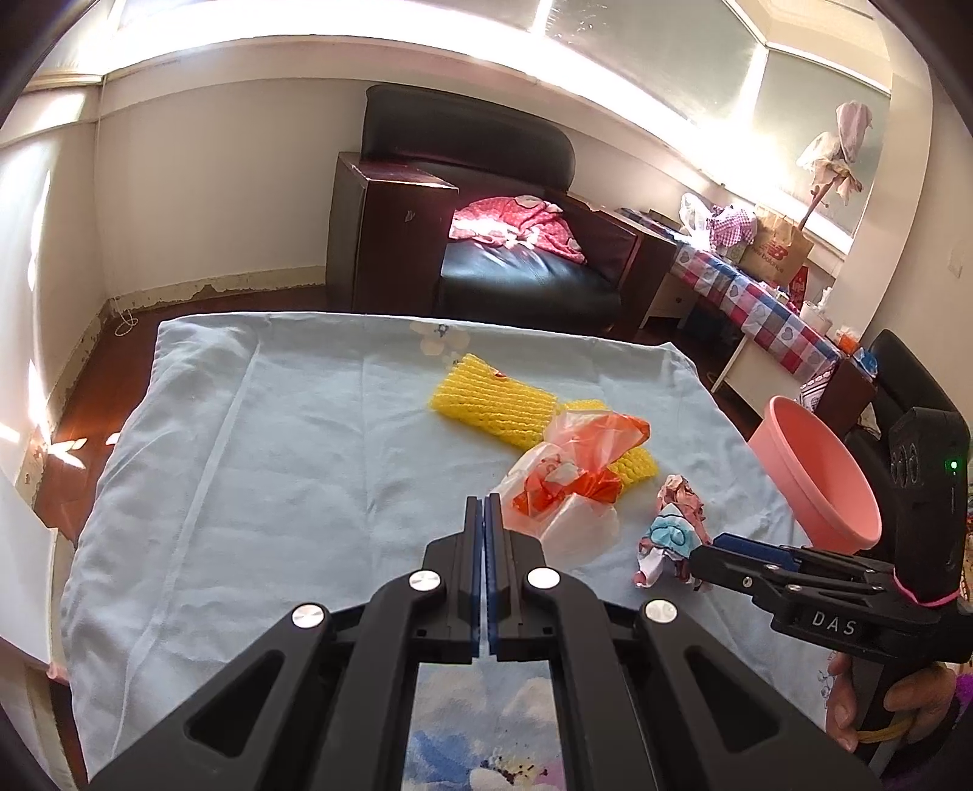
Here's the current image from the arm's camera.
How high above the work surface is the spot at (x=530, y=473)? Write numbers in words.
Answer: six centimetres
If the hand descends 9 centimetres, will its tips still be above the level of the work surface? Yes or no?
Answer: no
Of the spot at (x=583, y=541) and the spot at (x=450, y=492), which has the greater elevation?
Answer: the spot at (x=583, y=541)
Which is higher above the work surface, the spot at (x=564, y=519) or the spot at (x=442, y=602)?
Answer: the spot at (x=442, y=602)
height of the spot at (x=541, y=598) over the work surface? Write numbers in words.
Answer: ten centimetres
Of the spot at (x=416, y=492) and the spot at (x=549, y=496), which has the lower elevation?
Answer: the spot at (x=416, y=492)
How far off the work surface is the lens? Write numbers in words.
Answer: eighteen centimetres
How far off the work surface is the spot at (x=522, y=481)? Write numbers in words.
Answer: six centimetres
